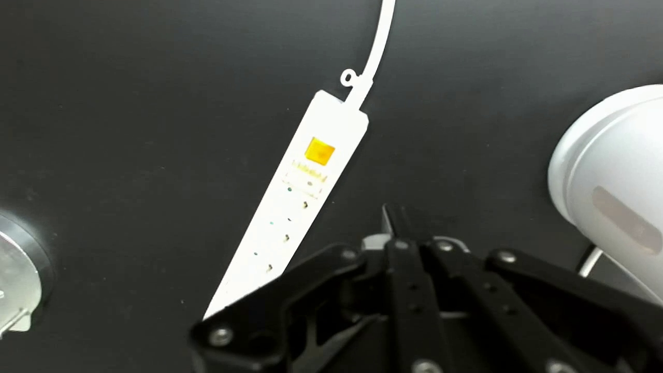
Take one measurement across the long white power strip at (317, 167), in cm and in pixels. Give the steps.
Actual size: about 5.0 cm
Opposite edges: (286, 151), (338, 179)
Apparent size = sqrt((338 - 286)^2 + (179 - 151)^2) = 59 px
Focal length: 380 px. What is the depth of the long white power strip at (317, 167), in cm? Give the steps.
Distance from the camera = focal length * actual size / apparent size = 380 * 5.0 / 59 = 32.2 cm
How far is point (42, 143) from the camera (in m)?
0.38
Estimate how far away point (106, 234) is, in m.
0.42
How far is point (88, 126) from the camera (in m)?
0.37
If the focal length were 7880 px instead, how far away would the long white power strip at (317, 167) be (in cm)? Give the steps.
Distance from the camera = focal length * actual size / apparent size = 7880 * 5.0 / 59 = 667.8 cm
